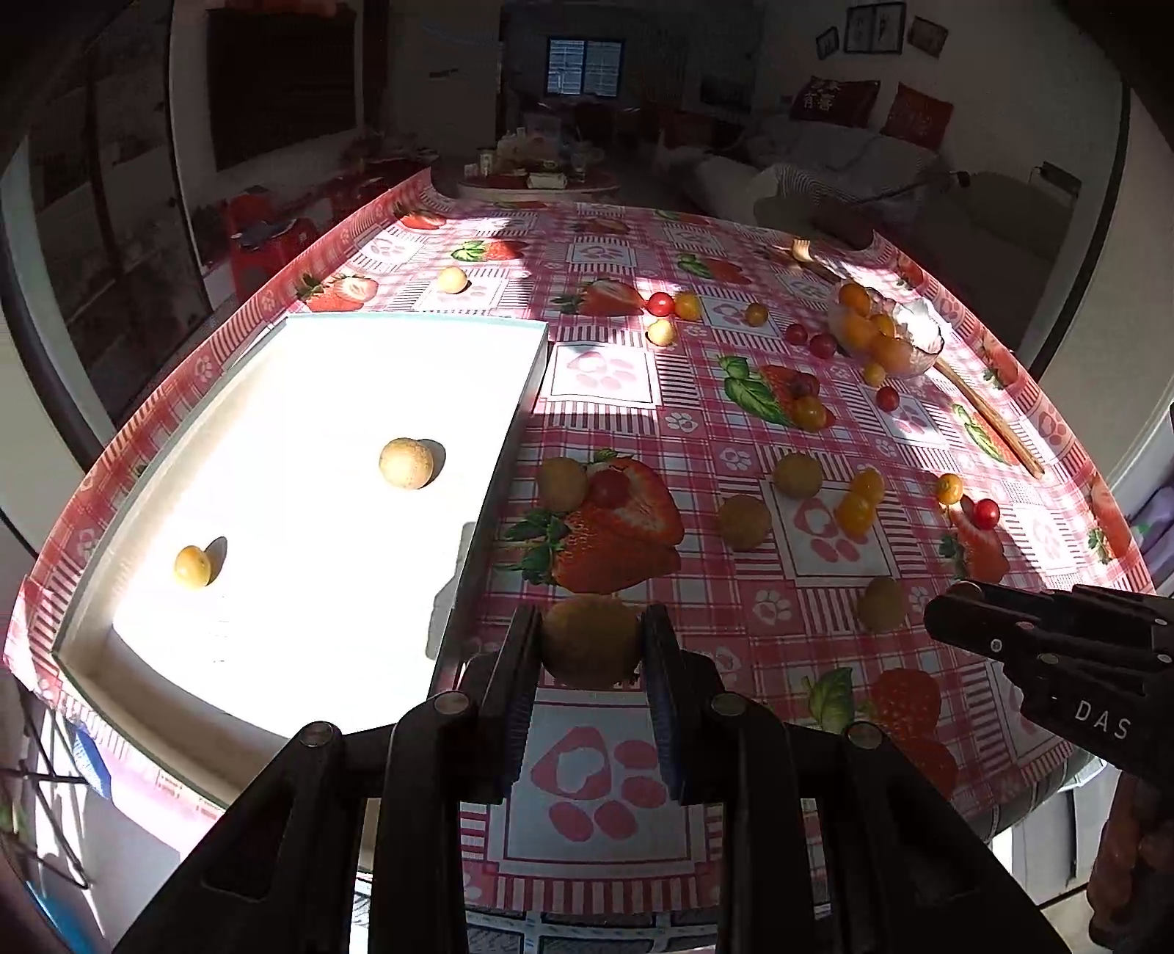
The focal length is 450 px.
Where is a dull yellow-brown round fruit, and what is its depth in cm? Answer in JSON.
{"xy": [588, 634], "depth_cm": 10.6}
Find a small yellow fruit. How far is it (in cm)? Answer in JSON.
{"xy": [662, 332], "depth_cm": 31.3}
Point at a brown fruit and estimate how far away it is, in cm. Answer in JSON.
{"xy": [743, 518], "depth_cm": 19.9}
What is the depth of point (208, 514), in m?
0.184
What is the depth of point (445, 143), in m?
3.194
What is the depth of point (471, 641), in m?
0.168
